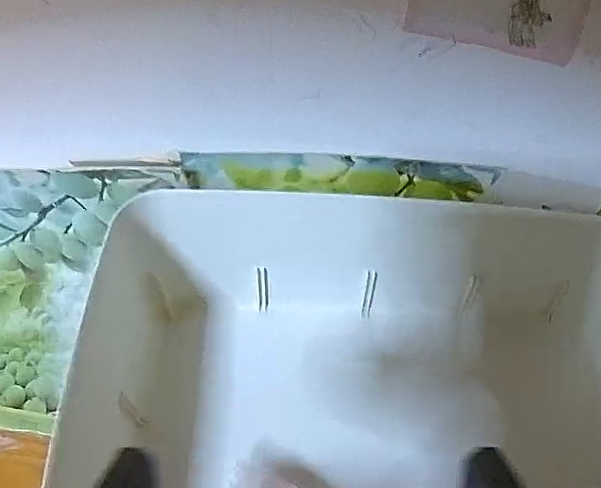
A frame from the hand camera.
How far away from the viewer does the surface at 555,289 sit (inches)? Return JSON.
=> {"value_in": 11}
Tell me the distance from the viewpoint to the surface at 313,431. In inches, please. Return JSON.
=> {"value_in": 10}
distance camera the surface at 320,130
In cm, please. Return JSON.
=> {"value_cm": 24}
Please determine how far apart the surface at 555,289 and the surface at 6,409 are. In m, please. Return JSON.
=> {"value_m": 0.32}
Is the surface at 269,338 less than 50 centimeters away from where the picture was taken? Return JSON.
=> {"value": true}
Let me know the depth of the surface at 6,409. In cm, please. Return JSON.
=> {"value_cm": 26}
